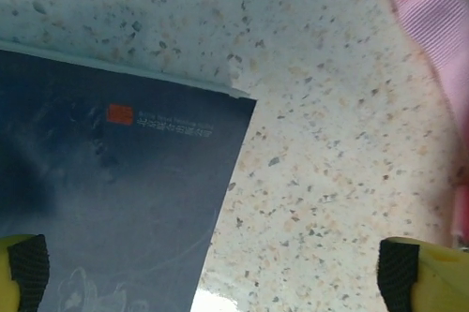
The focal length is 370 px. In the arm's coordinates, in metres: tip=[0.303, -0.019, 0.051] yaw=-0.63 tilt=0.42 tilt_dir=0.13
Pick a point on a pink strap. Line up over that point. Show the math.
Pink strap: pixel (434, 23)
Spot straight below the gripper: (185, 213)
Gap right in the image ~ 0.103 m
Gap up in the image ~ 0.061 m
Image right, in the arm's axes = (cos(yaw), sin(yaw)) = (cos(-0.63), sin(-0.63)) = (0.808, -0.589)
Image up, in the arm's axes = (-sin(yaw), cos(yaw)) = (0.589, 0.808)
Move = gap right * image right + gap up * image up = 0.103 * (0.808, -0.589) + 0.061 * (0.589, 0.808) = (0.119, -0.011) m
Goal = tip + move = (0.303, -0.019) + (0.119, -0.011) = (0.422, -0.030) m
Distance to move = sqrt(0.119**2 + (-0.011)**2) = 0.120 m
Lined up to begin with (within 0.02 m)? 0.120 >= 0.02, so no
